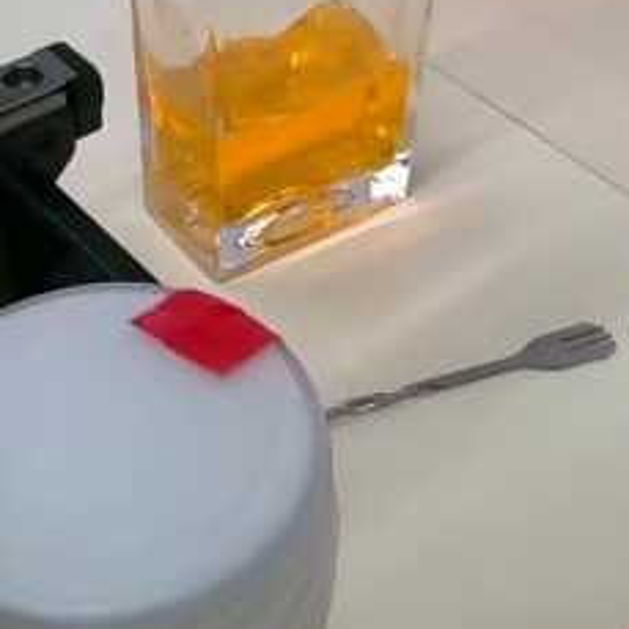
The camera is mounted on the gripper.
Out of the white cap at 105,512 and the liquid at 276,133, the one further from the camera is the liquid.
For the liquid at 276,133, the width is 4 inches.
